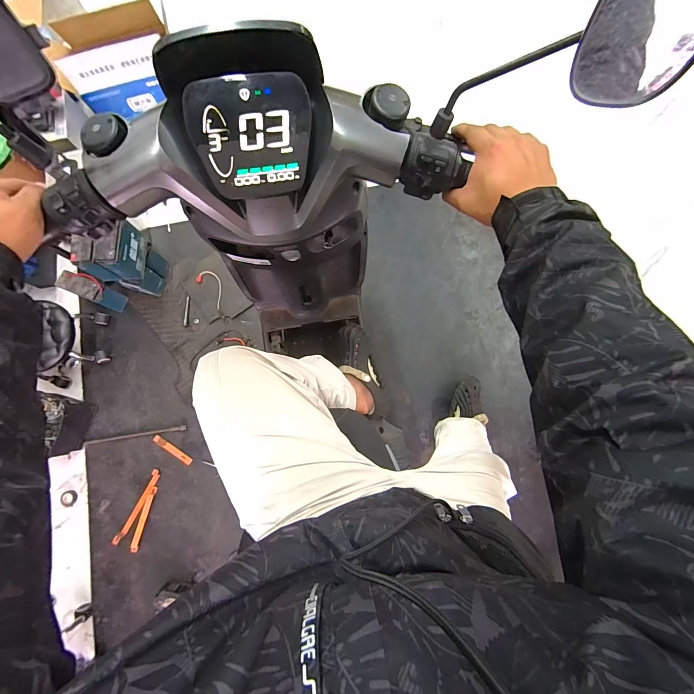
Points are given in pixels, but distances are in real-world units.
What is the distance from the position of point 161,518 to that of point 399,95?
150.1 cm

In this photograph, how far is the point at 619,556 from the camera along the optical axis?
20.1 centimetres

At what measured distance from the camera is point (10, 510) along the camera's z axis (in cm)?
22.8

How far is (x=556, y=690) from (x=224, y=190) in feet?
1.65

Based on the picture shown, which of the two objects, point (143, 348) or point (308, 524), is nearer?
point (308, 524)

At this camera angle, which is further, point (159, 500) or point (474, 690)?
point (159, 500)

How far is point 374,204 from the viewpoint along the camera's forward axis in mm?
1514

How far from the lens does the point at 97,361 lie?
4.416 feet

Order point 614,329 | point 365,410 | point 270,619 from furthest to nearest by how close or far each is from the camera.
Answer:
point 365,410, point 614,329, point 270,619

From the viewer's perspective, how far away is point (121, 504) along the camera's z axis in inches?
50.21

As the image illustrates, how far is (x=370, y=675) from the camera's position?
17.3cm

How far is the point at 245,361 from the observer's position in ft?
1.92

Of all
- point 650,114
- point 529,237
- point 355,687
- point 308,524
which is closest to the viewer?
point 355,687

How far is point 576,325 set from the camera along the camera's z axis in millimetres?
281

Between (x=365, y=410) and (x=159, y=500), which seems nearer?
(x=365, y=410)

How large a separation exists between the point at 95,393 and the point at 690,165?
2704 mm

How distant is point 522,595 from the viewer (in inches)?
8.17

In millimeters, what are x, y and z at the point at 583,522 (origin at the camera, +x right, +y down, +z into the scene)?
(161, 119, 226)

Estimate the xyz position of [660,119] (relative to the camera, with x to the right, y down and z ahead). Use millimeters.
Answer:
(1425, -1035, 1507)

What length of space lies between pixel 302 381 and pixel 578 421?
47.7cm

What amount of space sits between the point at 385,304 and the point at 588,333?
1193 millimetres

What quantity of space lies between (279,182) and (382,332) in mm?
1056

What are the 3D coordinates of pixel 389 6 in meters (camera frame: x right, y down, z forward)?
(0.223, -1.808, 1.759)
